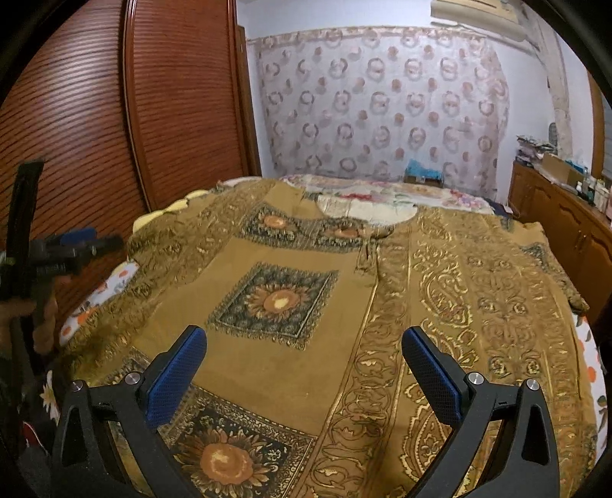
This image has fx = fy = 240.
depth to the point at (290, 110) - 1887 millimeters
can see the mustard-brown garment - yes
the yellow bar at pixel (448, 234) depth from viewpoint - not in view
